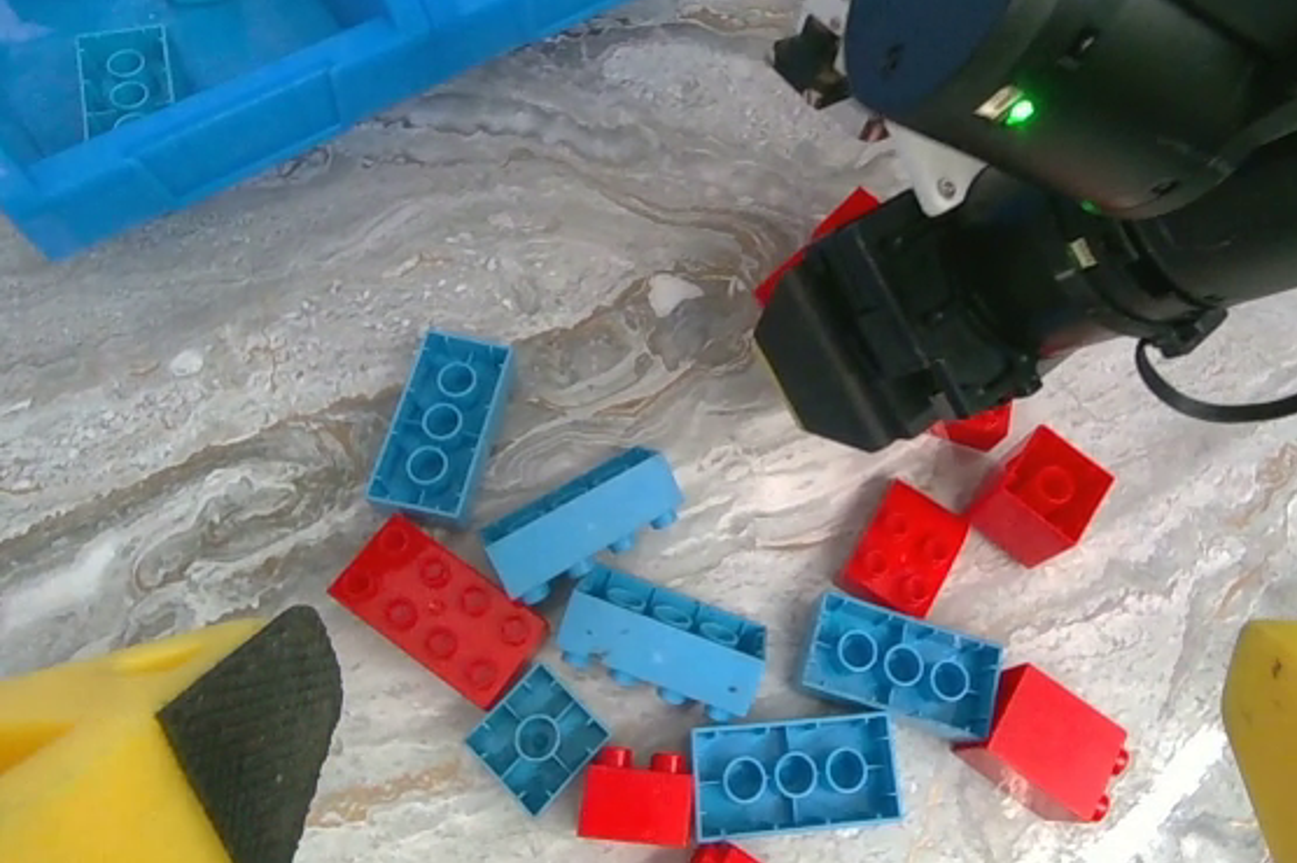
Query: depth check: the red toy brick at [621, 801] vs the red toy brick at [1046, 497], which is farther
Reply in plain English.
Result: The red toy brick at [1046, 497], I'd say.
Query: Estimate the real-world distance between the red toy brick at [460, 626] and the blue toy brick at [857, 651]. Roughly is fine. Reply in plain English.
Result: They're about 5 in apart.
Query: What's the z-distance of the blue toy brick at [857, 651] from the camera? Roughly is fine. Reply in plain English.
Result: The blue toy brick at [857, 651] sits about 12 in away.
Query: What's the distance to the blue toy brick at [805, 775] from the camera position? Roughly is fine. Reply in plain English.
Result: Looks like 11 in.
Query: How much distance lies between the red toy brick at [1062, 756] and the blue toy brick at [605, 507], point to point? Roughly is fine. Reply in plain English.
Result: Around 6 in.
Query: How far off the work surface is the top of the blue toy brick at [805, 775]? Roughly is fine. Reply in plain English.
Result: It reaches 1 in.
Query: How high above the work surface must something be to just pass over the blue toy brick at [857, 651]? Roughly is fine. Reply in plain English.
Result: It reaches 1 in.
